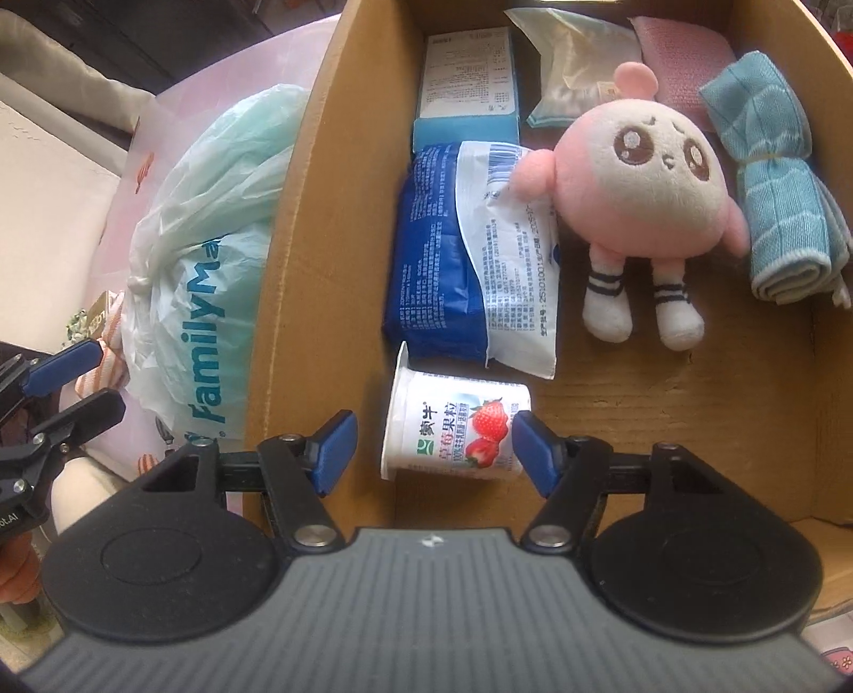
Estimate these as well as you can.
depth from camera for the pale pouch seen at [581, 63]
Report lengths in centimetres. About 20.8 cm
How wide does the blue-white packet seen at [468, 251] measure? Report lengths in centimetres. About 8.5 cm
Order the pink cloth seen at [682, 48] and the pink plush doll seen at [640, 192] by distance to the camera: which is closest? The pink plush doll
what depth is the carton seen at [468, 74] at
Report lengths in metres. About 0.249 m
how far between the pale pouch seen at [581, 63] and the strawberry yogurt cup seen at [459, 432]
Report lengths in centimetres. About 23.9 cm
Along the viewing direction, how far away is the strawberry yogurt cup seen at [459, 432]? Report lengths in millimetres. About 135 mm
